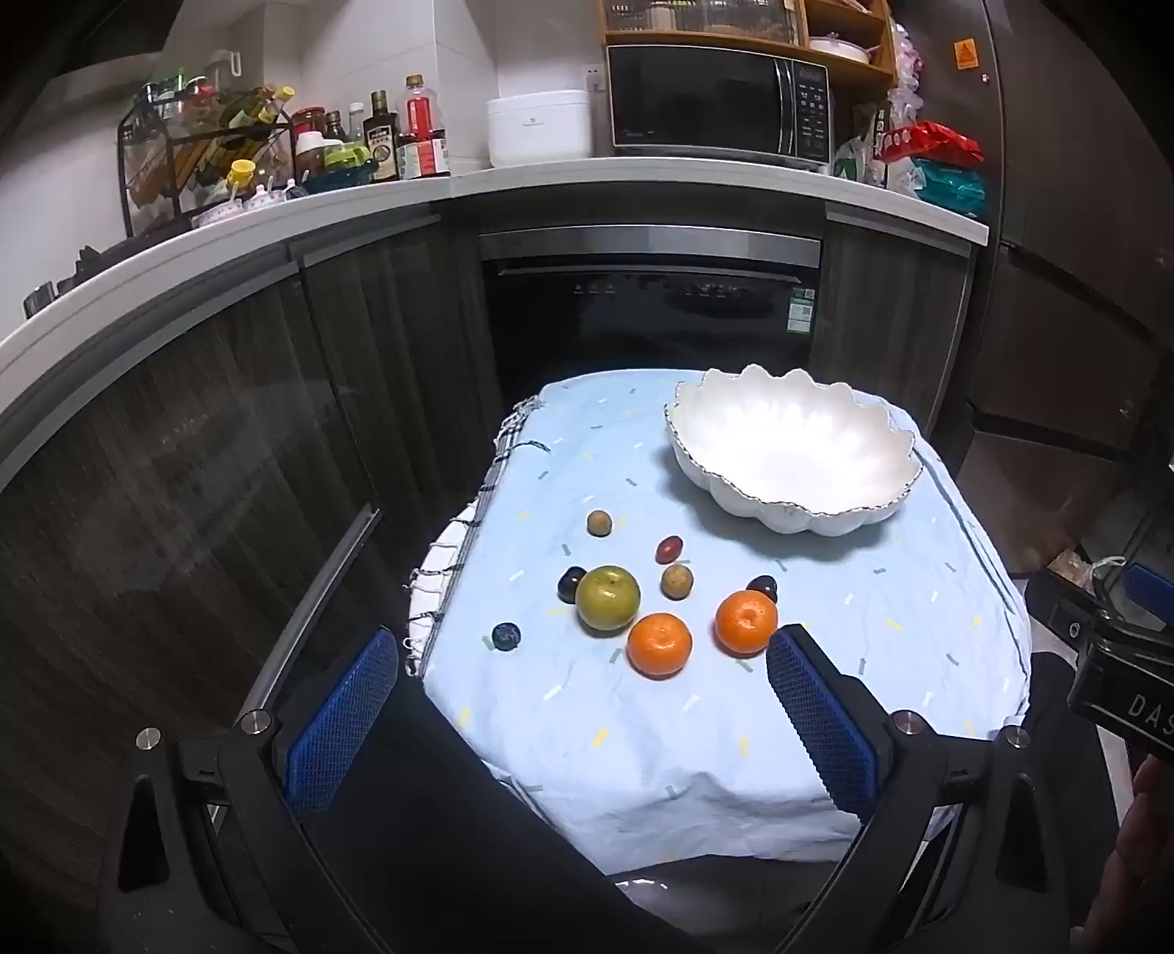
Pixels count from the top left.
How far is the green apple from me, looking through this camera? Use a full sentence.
Measured from the camera, the green apple is 31.4 cm away.
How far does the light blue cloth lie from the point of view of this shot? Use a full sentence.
From the viewpoint of this photo, the light blue cloth is 24.6 cm away.
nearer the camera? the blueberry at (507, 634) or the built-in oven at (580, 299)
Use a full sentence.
The nearer to the camera, of the blueberry at (507, 634) and the built-in oven at (580, 299), is the blueberry.
